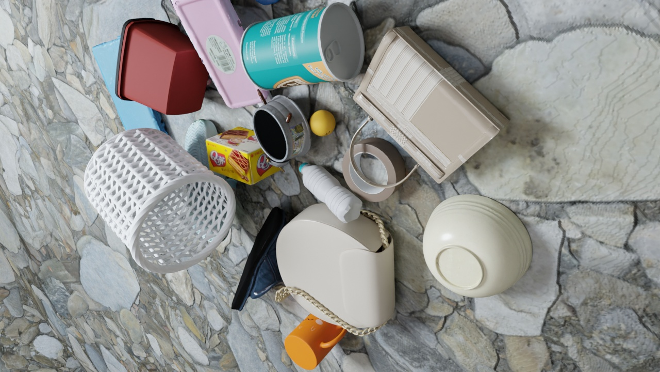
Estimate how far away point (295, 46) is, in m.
0.609
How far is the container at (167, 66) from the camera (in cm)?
84.2
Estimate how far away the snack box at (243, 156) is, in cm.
83.1
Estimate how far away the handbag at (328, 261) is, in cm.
80.4
